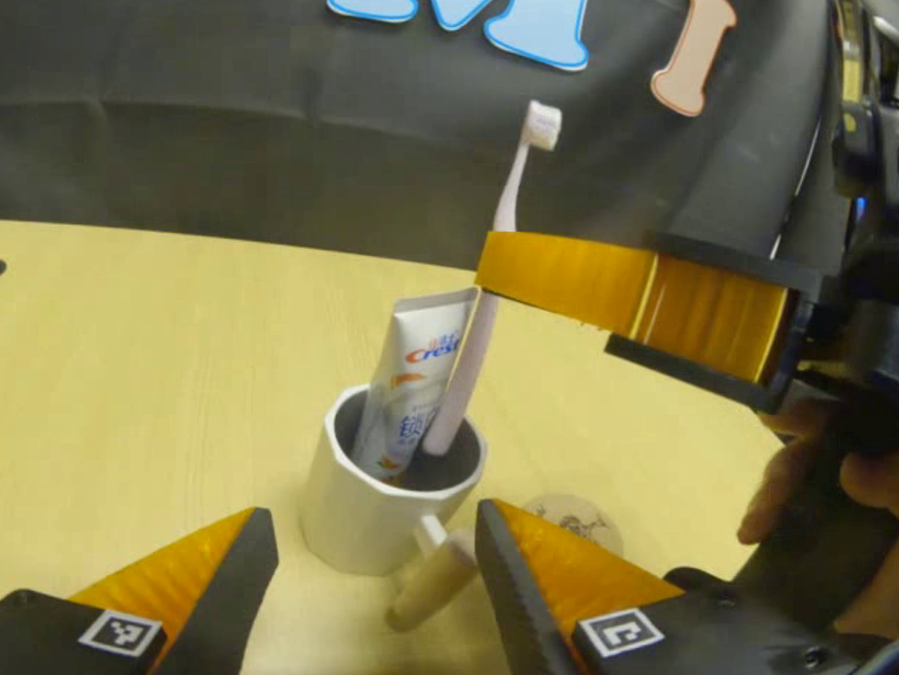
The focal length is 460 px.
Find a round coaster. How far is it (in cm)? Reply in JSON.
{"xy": [562, 509], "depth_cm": 32.9}
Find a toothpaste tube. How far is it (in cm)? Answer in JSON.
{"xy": [416, 363], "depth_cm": 19.3}
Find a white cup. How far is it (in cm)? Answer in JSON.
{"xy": [372, 521], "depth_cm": 20.8}
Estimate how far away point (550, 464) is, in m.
0.376
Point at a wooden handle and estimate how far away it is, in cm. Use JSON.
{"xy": [448, 567], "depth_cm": 17.1}
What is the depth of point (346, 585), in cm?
23.7
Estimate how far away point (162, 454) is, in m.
0.282
